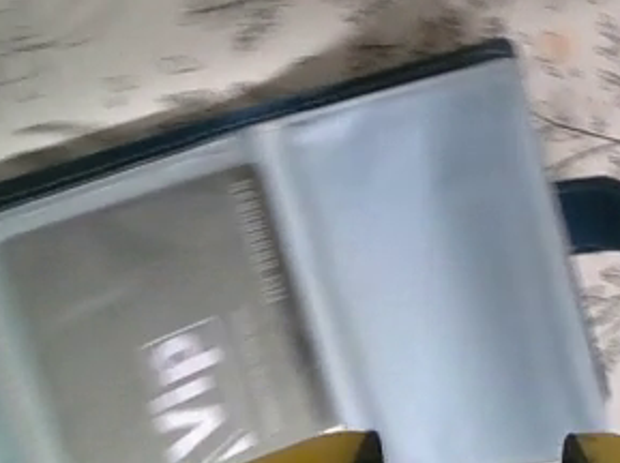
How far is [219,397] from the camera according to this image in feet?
0.617

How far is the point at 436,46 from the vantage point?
0.215 m

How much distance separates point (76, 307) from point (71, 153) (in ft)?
0.104

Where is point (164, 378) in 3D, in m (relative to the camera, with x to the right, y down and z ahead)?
(-0.029, 0.030, 0.183)

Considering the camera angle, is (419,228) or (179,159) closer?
(179,159)

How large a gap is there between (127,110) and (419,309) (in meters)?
0.081

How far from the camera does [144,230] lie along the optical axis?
17.8 cm

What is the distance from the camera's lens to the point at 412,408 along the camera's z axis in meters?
0.207

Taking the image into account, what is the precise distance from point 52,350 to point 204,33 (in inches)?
2.88

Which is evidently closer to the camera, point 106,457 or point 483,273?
point 106,457

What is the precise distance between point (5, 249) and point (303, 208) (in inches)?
2.38

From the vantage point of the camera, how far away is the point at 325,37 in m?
0.201

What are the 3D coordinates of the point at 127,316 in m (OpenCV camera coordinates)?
(-0.036, 0.017, 0.178)

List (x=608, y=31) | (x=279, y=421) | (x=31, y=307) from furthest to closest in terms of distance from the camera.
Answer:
1. (x=608, y=31)
2. (x=279, y=421)
3. (x=31, y=307)

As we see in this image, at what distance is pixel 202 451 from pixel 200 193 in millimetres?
55

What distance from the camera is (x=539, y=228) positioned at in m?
0.198

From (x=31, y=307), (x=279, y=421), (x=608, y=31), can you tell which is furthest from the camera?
(x=608, y=31)

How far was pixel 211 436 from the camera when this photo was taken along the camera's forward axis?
0.618 feet

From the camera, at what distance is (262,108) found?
197mm

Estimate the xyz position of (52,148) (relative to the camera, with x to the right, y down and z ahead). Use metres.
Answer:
(-0.051, -0.017, 0.179)

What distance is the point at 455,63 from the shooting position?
20.0 centimetres

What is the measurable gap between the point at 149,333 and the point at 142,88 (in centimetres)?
5.1
